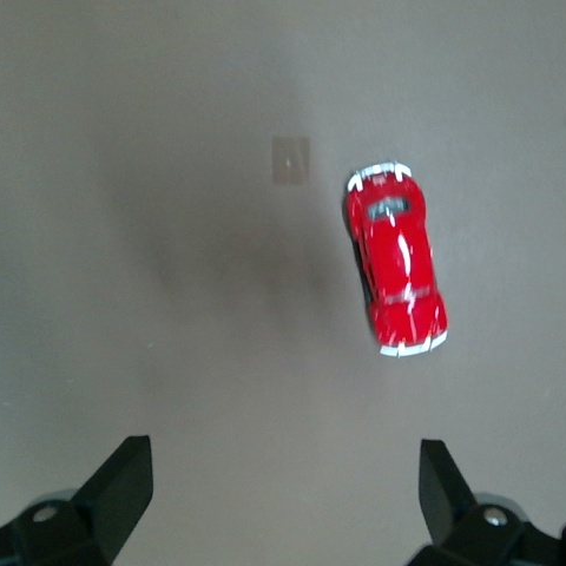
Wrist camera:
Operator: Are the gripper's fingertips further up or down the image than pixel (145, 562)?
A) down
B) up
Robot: B) up
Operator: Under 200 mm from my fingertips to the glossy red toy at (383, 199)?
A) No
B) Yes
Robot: B) Yes
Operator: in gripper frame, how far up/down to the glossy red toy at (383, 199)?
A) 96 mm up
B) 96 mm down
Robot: A) 96 mm up
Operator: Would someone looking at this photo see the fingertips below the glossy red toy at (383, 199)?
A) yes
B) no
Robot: A) yes
